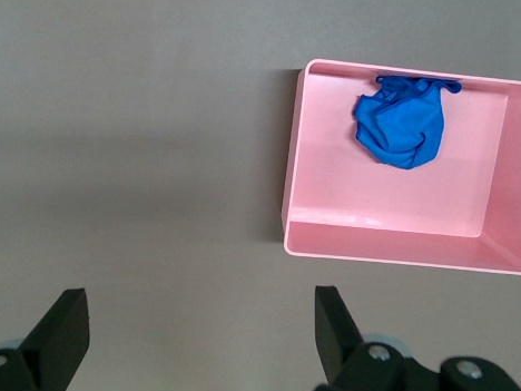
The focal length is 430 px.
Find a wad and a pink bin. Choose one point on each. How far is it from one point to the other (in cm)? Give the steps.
Wad: at (402, 125), depth ≈ 57.0 cm
Pink bin: at (394, 246), depth ≈ 58.6 cm
Gap in the image plane ≈ 16.5 cm
Depth gap = 58.6 - 57.0 = 1.6 cm
Total distance = √(gap in the image plane² + depth gap²) = √(16.5² + 1.6²) = 16.6 cm
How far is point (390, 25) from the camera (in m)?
0.594
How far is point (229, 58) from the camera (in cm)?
59.9
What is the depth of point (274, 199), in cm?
63.1
